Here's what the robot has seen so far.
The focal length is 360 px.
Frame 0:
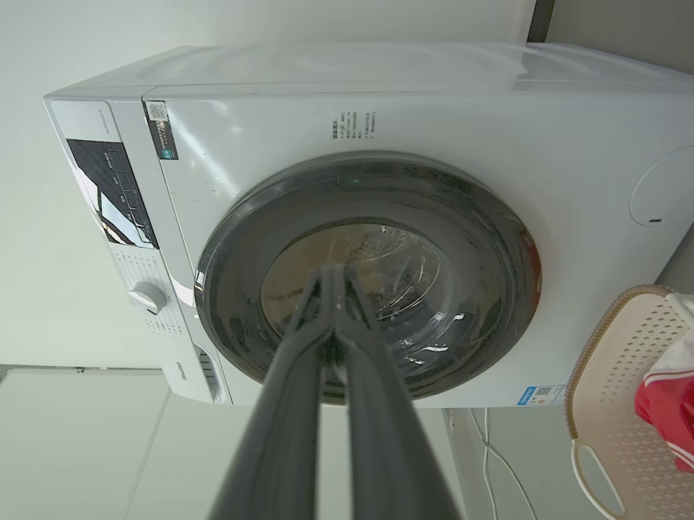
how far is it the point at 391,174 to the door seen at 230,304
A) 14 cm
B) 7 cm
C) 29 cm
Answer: C) 29 cm
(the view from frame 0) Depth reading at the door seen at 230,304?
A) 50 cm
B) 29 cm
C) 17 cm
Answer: A) 50 cm
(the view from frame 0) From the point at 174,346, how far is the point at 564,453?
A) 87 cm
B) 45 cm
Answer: A) 87 cm
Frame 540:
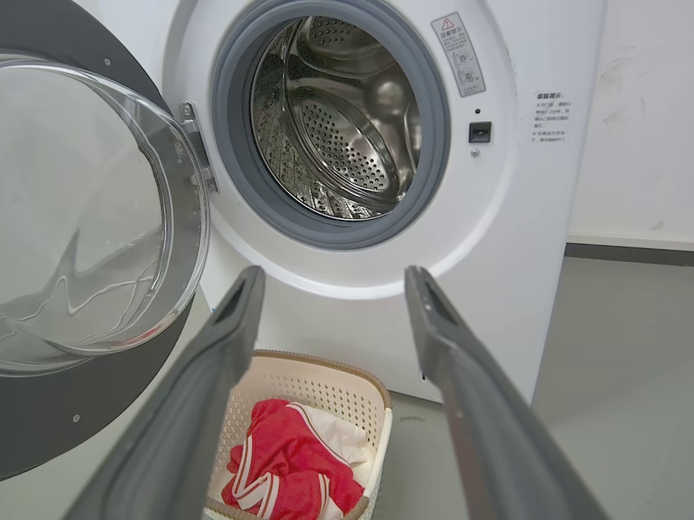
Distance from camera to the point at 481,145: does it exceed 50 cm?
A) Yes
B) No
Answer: B) No
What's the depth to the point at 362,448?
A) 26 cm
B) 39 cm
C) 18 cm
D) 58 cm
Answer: D) 58 cm
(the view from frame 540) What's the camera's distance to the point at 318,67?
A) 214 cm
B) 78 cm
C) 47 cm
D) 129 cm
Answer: B) 78 cm
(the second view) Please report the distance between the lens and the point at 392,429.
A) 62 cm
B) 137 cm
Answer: A) 62 cm
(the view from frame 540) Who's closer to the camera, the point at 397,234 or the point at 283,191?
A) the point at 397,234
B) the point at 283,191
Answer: A) the point at 397,234
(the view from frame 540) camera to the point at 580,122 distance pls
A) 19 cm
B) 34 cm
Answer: B) 34 cm
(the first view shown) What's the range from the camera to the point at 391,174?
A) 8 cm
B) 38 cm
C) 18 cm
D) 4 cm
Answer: B) 38 cm
